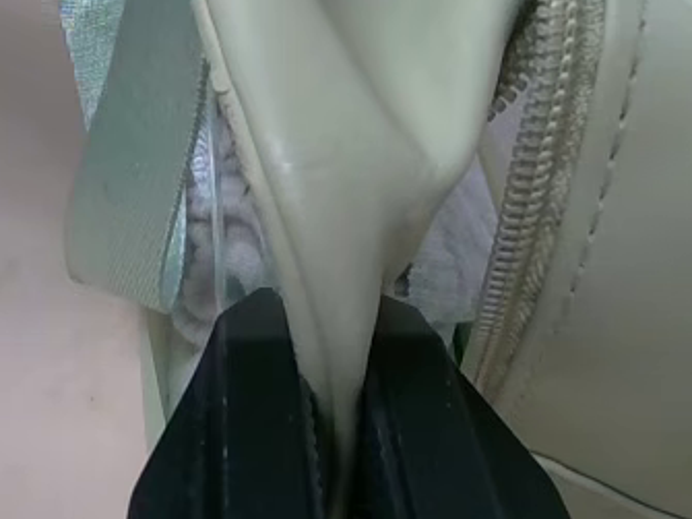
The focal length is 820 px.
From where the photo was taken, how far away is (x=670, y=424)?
10.4 cm

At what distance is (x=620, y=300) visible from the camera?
0.092 m

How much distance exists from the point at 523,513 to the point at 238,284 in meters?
0.056

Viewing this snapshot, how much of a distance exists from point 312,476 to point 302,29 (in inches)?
1.66

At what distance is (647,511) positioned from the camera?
0.116 m

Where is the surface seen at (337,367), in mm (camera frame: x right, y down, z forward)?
(-1, 9, 72)

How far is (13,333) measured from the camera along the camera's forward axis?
0.203 metres

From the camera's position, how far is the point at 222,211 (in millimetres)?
111

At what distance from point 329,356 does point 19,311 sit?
0.523 ft

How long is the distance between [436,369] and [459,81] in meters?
0.028

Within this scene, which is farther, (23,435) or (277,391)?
(23,435)

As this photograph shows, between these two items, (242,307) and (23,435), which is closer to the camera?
(242,307)

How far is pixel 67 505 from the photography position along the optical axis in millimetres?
183

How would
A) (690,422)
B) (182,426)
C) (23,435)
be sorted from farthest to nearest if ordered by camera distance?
(23,435) → (690,422) → (182,426)

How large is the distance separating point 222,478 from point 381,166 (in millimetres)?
32

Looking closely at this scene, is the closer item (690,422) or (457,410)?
(457,410)

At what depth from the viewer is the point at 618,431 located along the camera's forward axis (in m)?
0.104

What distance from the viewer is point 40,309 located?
0.209 meters

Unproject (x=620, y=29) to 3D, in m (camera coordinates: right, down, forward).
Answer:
(0.026, -0.022, 0.081)

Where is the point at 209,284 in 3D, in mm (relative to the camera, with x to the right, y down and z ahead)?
(-20, 4, 121)

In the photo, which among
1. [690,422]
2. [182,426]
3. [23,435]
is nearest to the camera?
[182,426]

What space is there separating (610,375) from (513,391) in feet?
0.037

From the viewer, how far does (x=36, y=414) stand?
7.59 inches
